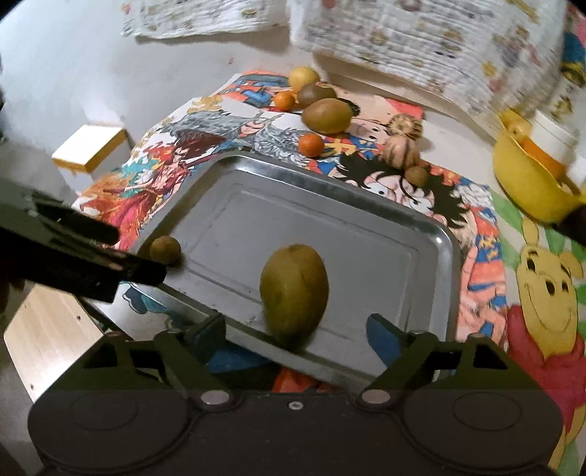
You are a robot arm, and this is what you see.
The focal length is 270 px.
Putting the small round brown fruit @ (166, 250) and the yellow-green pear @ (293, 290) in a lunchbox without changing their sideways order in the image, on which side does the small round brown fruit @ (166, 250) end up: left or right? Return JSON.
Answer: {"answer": "left"}
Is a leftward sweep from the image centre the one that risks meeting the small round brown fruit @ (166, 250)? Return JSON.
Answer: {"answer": "yes"}
